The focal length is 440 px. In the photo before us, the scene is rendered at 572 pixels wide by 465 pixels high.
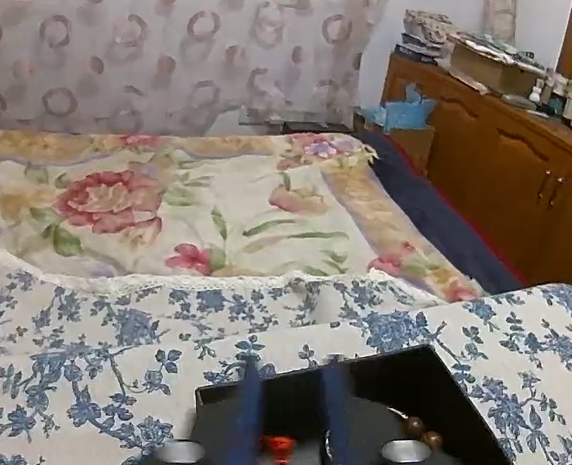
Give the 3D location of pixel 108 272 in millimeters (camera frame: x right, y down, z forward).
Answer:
(-314, 67, 723)

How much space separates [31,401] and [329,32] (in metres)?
2.013

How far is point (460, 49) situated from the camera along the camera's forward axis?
164.2cm

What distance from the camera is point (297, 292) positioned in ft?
2.361

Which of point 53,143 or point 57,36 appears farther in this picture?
point 57,36

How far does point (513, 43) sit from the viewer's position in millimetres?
1763

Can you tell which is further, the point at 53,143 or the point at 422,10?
the point at 422,10

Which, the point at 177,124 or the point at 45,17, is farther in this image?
the point at 177,124

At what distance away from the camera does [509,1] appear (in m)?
1.660

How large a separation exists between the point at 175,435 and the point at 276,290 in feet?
1.704

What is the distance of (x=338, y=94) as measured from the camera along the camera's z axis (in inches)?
81.86

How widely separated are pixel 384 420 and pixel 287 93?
205.3 cm

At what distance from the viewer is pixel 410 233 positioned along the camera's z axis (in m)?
0.987

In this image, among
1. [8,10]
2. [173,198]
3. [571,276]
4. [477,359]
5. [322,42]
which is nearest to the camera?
[477,359]

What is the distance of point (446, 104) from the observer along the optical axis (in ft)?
5.728

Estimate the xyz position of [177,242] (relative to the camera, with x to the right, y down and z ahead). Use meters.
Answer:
(-0.214, 0.018, 0.839)

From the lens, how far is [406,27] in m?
2.015

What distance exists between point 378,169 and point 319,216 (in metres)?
0.367

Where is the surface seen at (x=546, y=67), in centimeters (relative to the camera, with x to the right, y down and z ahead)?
(119.2, -78.2, 163.6)

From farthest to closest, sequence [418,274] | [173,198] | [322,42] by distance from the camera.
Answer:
[322,42] > [173,198] > [418,274]

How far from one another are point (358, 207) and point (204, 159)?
437mm

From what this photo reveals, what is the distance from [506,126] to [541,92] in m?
0.319

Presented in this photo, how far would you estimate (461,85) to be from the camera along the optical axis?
165.6 centimetres
